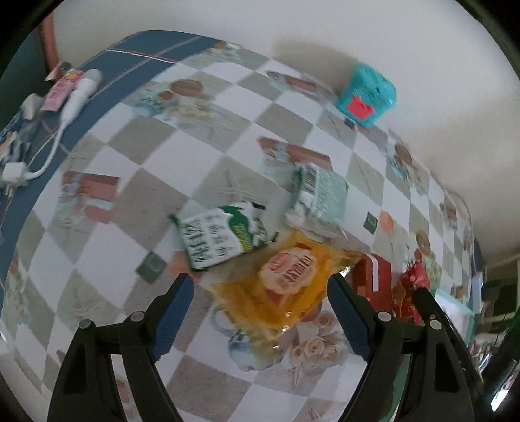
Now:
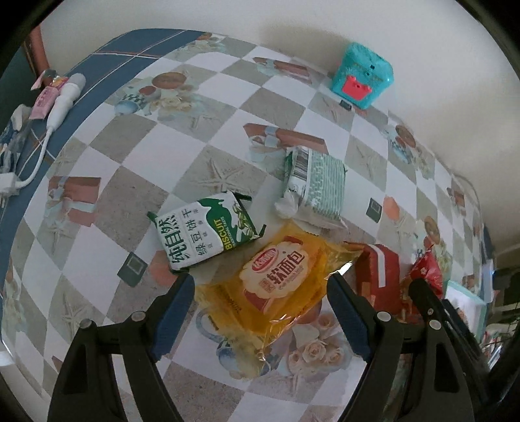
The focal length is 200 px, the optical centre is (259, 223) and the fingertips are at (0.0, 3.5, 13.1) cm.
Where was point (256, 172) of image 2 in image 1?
[269, 184]
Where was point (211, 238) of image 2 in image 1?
[231, 241]
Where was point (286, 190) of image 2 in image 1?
[296, 202]
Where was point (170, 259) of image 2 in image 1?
[192, 258]
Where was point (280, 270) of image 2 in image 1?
[293, 271]
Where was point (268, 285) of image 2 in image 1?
[284, 283]
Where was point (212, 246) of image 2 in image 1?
[232, 248]
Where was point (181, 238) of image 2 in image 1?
[204, 240]
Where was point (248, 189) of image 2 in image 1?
[261, 199]
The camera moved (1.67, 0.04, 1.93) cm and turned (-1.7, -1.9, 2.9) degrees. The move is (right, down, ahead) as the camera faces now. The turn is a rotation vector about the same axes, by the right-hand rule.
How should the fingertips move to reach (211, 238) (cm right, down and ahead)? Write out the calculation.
Match in image 1: (231, 241)
Lens distortion: small
Corrected for the turn = (231, 241) rotated by (1.7, 1.9, -2.9) degrees = (239, 236)
Shift in x = 239 - 211 = 28 px
Pixels from centre = 239 - 259 = -20 px
Depth = (focal length * move right - pixels from centre * move ahead) / shift = (200 * 1.67 - (-20) * 1.93) / 28 = (334 - (-38.6)) / 28 = 372.6 / 28 = 13.3 cm
Right of the camera = (x - centre x) * depth / focal length = (211 - 259) * 13.3 / 200 = -3.2 cm
Down from the camera = (y - centre y) * depth / focal length = (238 - 223) * 13.3 / 200 = 1.0 cm
From the fingertips = (right, down, depth) - fingertips = (-3.2, 1.0, 13.3) - (0.0, 3.5, 13.1) = (-3.2, -2.5, 0.2) cm
Between the fingers? no
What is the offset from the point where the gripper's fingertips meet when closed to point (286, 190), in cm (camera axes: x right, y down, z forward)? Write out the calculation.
Match in image 1: (296, 202)
Lens distortion: small
Corrected for the turn = (296, 202) rotated by (1.7, 1.9, -2.9) degrees = (302, 194)
Shift in x = 302 - 286 = 16 px
Pixels from centre = 302 - 259 = 43 px
Depth = (focal length * move right - pixels from centre * move ahead) / shift = (200 * 1.67 - 43 * 1.93) / 16 = (334 - 82.99) / 16 = 251.01 / 16 = 15.7 cm
Right of the camera = (x - centre x) * depth / focal length = (286 - 259) * 15.7 / 200 = 2.1 cm
Down from the camera = (y - centre y) * depth / focal length = (190 - 223) * 15.7 / 200 = -2.6 cm
From the fingertips = (right, down, depth) - fingertips = (2.1, -2.6, 15.7) - (0.0, 3.5, 13.1) = (2.1, -6.1, 2.6) cm
Between the fingers? no
